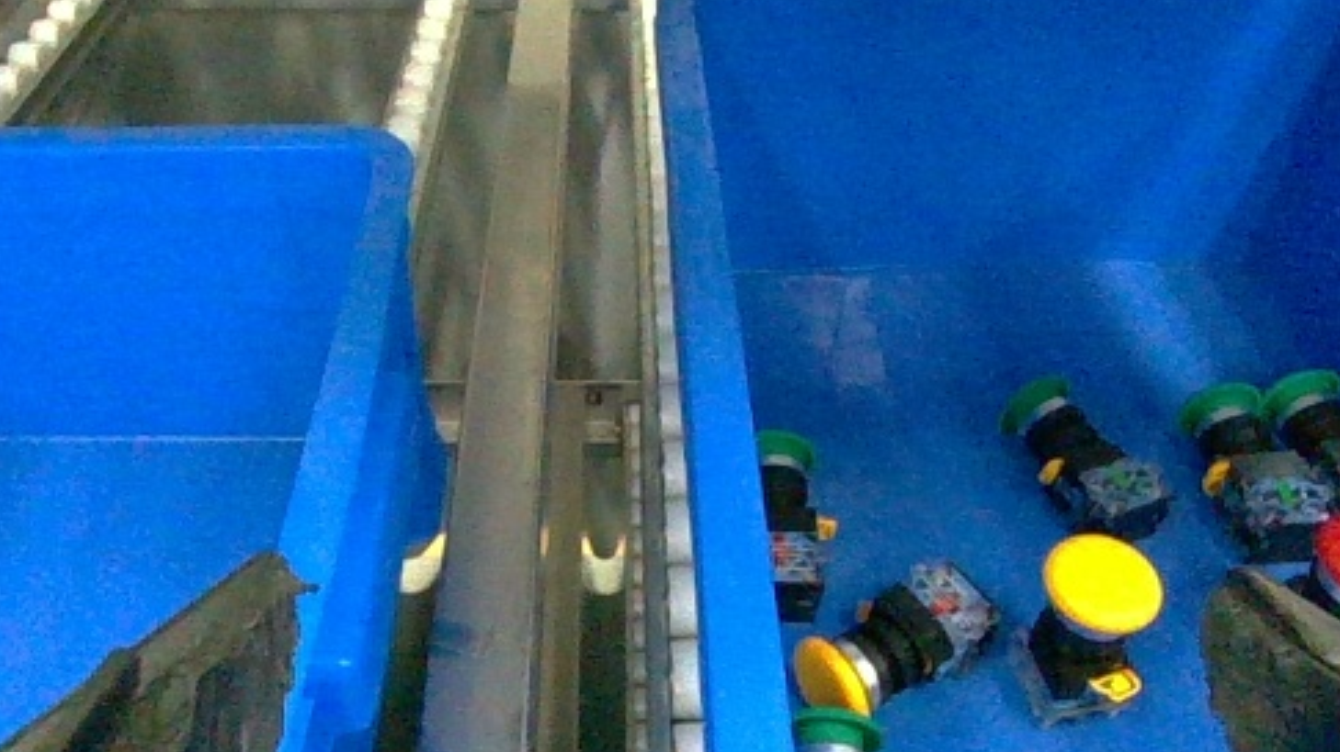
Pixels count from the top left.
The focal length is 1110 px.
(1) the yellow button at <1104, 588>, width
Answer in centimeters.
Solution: 3.9 cm
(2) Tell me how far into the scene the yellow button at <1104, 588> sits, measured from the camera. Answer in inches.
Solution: 15.0 in
